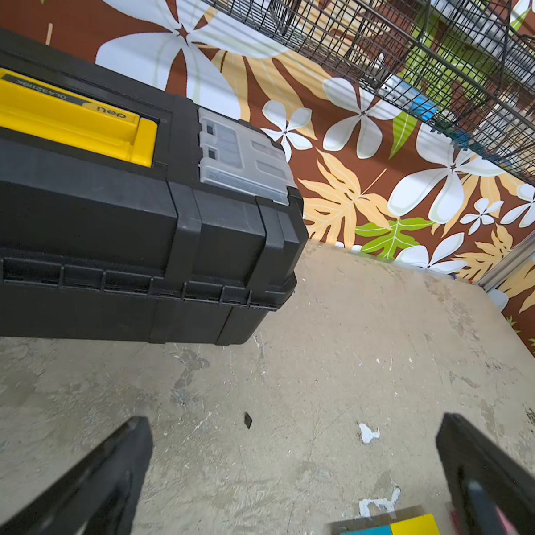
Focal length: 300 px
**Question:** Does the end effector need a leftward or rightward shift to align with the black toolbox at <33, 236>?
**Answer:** left

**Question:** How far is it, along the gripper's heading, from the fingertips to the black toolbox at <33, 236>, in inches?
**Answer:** 4.8

